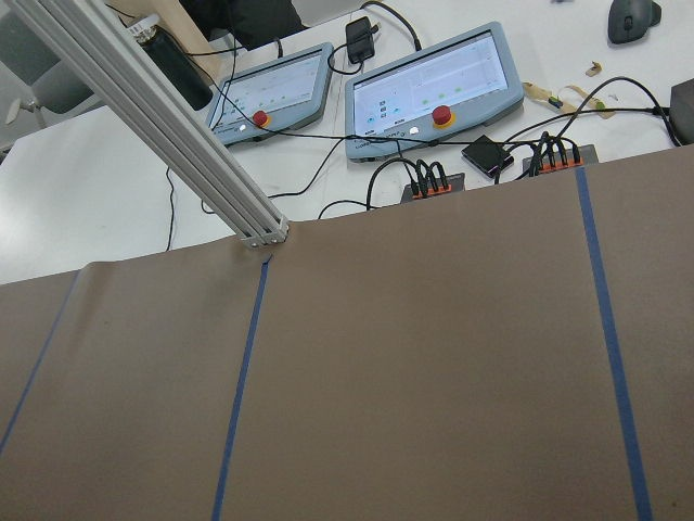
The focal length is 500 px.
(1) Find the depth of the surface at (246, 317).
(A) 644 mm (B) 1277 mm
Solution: (A)
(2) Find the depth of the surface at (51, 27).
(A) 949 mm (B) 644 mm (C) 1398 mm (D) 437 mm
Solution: (D)
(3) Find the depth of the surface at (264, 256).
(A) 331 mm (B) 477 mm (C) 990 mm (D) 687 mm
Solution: (D)
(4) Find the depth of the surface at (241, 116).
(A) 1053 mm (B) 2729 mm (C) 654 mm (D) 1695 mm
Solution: (A)
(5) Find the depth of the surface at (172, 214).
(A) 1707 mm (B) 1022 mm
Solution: (B)
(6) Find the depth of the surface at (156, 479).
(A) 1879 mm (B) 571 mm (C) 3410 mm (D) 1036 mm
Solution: (B)
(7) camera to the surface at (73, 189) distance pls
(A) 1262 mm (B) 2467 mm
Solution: (A)
